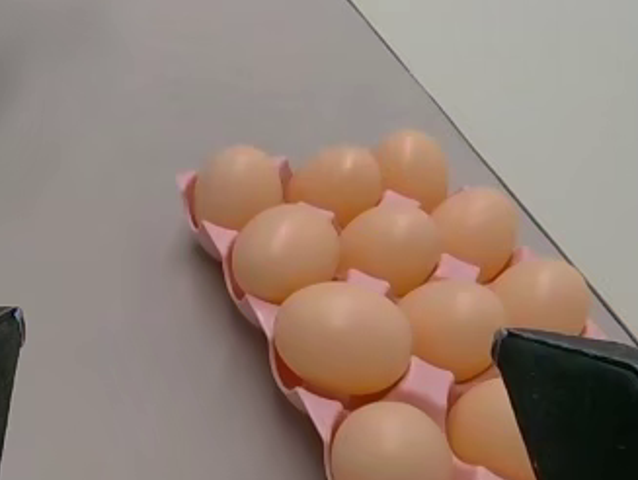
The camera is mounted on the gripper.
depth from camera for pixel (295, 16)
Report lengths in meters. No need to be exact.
It's 0.54 meters away.

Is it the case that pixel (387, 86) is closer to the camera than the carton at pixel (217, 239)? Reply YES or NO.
NO

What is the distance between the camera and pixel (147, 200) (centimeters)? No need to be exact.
Somewhere near 36 centimeters.

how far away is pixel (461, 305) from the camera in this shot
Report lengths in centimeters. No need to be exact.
About 29 centimeters from the camera.

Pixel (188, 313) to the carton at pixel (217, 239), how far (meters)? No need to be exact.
The distance is about 0.03 meters.

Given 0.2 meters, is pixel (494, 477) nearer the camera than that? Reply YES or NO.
NO

